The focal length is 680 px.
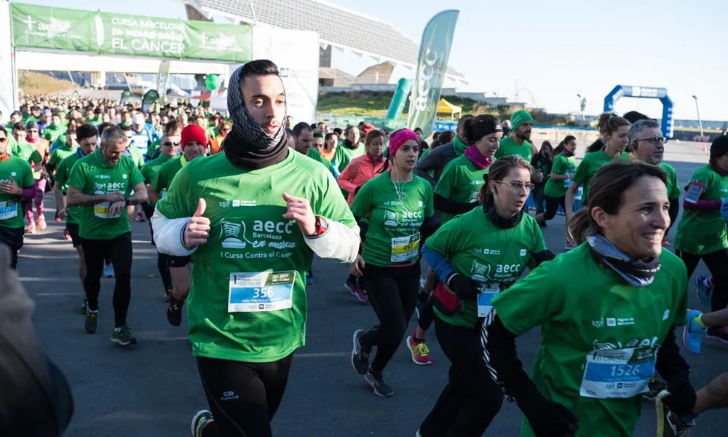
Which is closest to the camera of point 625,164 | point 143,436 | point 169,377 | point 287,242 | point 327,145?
point 625,164

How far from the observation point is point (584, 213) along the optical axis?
107 inches

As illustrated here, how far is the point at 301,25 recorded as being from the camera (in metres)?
61.2

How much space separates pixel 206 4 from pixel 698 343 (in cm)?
3298

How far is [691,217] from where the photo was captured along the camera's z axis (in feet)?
20.9

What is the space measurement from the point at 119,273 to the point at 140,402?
1.52 meters

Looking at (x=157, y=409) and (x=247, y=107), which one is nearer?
(x=247, y=107)

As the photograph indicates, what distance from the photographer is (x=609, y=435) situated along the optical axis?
2.37 meters

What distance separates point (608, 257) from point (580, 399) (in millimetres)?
517

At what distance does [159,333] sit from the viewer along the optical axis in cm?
641

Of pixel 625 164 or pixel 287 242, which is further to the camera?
pixel 287 242

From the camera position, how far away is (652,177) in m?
2.32

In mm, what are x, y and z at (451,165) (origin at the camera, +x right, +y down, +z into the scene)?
(773, -465, 6031)

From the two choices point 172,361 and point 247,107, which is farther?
point 172,361

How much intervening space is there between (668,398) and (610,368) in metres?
0.25

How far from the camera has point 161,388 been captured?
508 cm

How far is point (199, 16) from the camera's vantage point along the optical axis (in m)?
48.9

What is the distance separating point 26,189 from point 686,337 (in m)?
5.85

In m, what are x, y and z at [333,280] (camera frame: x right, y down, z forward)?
(-0.40, 0.80, 8.87)

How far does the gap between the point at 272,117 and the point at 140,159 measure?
6629 mm

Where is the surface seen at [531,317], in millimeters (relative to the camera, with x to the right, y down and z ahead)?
(564, 333, 2311)

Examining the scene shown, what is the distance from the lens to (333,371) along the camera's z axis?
5.53m

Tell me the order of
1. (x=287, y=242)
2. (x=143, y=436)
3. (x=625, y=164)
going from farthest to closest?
1. (x=143, y=436)
2. (x=287, y=242)
3. (x=625, y=164)
